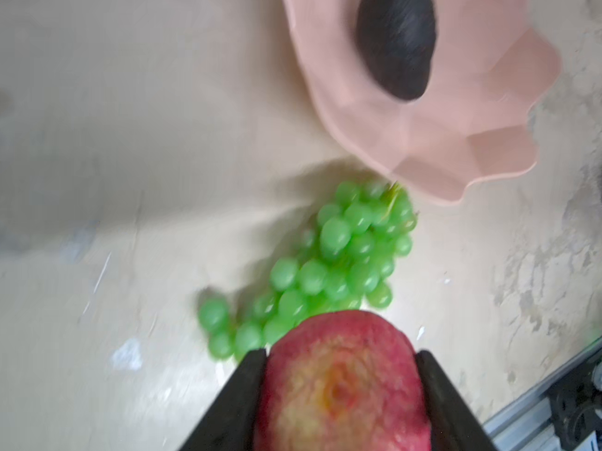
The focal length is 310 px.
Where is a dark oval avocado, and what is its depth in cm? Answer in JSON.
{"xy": [396, 9], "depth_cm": 21.1}
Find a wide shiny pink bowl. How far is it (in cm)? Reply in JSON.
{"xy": [445, 140], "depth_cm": 27.1}
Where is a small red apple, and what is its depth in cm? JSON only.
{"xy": [341, 416], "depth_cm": 7.2}
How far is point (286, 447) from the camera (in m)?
0.07
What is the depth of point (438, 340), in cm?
29.1
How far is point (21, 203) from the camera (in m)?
0.17
